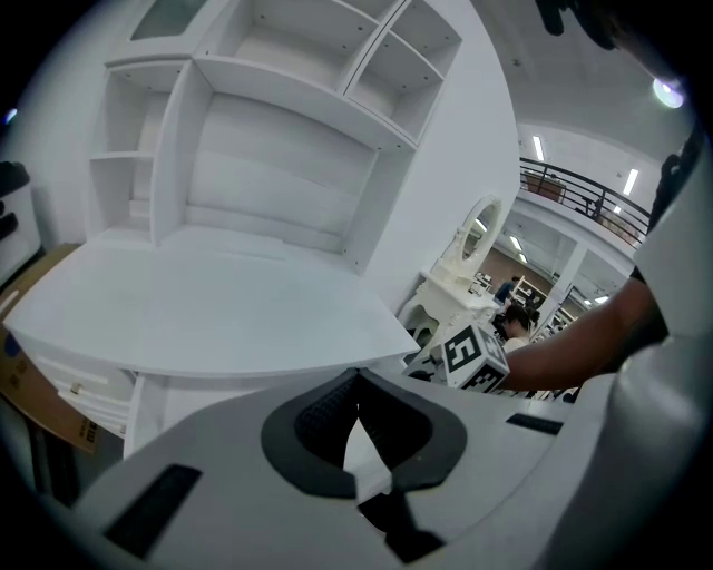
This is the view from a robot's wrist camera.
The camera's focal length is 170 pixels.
estimated depth of point (328, 279): 21.3 inches
estimated depth of point (266, 208): 22.9 inches
estimated depth of point (237, 367): 7.9 inches
estimated depth of point (420, 282): 51.8 inches
estimated depth of point (452, 276): 48.5 inches
estimated depth of point (412, 323): 62.5 inches
